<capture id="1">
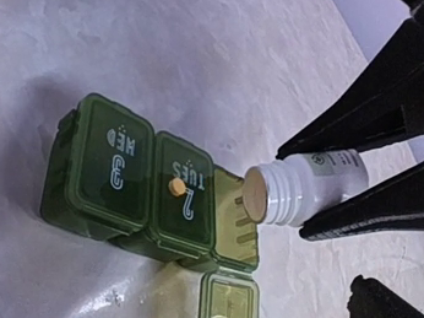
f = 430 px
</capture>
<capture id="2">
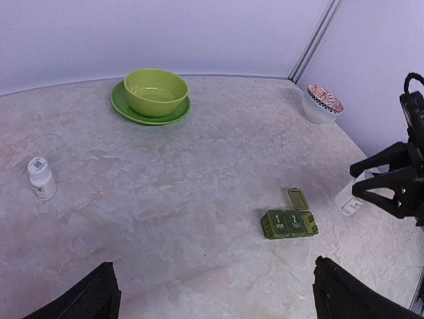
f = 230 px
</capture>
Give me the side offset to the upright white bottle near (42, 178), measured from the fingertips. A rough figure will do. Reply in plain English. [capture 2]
My estimate is 19 cm to the left.
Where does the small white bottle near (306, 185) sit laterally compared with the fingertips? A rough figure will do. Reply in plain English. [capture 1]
Maybe 5 cm to the right.
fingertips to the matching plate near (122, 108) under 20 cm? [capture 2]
No.
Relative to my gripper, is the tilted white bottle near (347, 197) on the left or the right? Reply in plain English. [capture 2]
Hmm, right.
